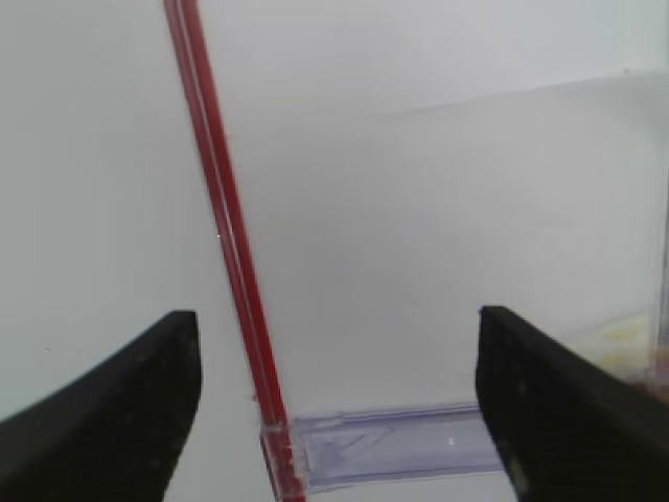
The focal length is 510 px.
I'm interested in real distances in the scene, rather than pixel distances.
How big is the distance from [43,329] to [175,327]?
5.83 inches

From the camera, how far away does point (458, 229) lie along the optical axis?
194 mm

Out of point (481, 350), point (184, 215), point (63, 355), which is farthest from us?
point (63, 355)

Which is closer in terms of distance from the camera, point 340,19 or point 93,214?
point 340,19

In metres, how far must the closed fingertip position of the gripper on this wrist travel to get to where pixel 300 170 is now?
0.085

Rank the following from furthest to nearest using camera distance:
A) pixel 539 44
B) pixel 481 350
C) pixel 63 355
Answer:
pixel 63 355, pixel 539 44, pixel 481 350

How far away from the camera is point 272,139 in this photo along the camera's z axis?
18.6cm

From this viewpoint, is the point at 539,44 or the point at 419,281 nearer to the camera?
the point at 539,44

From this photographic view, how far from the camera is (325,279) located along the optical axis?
0.205 meters

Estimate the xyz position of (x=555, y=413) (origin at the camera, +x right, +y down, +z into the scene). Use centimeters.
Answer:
(3.5, 3.0, 8.3)

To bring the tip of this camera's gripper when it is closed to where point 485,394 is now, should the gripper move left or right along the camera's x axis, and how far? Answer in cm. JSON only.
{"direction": "right", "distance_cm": 3.2}

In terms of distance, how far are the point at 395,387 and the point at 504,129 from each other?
11.6cm

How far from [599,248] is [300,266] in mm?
113

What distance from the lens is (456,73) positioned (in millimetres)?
174

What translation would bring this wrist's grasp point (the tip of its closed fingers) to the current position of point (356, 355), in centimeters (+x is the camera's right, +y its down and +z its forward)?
(0.8, 2.6, 9.5)

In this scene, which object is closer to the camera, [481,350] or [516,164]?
[481,350]

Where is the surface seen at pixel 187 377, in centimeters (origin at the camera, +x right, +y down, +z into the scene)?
(-3.2, 3.2, 11.1)

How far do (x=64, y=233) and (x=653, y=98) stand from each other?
8.68 inches

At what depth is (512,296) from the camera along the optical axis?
0.202m

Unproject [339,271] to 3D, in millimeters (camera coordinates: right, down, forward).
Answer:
(1, 18, 203)

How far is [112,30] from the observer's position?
17.6 centimetres

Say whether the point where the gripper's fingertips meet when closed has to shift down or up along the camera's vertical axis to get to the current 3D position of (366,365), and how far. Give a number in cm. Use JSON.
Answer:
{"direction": "down", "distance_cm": 3.1}

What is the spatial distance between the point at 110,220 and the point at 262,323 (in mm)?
73

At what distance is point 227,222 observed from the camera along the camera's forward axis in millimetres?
198

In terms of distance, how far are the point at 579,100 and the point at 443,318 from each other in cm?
9.5

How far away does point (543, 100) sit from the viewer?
17.6 cm

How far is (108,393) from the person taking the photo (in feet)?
0.265
